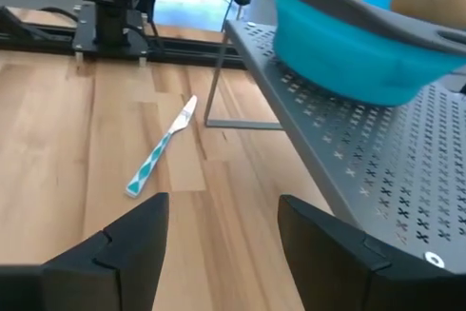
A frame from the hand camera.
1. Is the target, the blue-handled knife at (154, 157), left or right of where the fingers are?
My answer: left.
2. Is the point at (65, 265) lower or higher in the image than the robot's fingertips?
In the image, the point at (65, 265) appears lower than the robot's fingertips.
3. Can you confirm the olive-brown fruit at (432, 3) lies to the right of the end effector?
yes
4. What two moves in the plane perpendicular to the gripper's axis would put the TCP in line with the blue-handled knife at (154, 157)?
Go 2.7 in to the left and 3.3 in down.
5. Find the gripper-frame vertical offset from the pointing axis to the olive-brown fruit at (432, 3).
In the gripper's own frame, the vertical correction needed to align with the olive-brown fruit at (432, 3) is 3.3 in up.
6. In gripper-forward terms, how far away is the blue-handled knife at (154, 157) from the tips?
10.2 in from the fingertips.
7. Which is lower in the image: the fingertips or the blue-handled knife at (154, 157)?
The fingertips are lower in the image.
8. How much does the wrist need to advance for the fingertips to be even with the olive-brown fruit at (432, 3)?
7.6 in.
